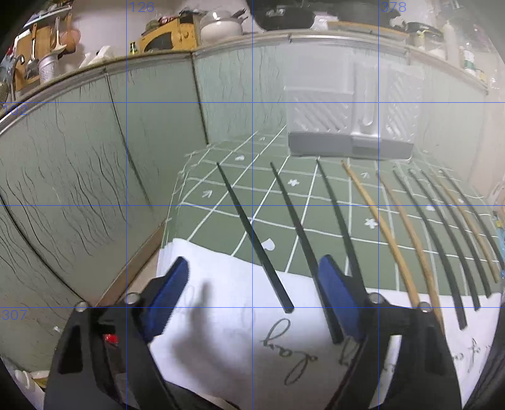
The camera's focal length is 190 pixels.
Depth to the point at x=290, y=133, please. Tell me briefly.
Roughly 27.6 centimeters.
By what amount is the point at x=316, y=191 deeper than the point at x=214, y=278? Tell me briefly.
Around 7.6 centimeters deeper.
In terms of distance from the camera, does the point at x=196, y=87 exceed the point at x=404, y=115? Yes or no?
yes
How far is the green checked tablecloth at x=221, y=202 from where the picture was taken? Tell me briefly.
That's 22.3 centimeters.
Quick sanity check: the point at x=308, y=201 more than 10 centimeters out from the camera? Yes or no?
yes
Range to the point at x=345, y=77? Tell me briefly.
Approximately 20.9 centimeters.
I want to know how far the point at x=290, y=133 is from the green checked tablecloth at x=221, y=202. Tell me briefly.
About 15.2 centimeters, straight-line.
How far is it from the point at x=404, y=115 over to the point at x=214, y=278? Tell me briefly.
Around 35.1 centimeters.
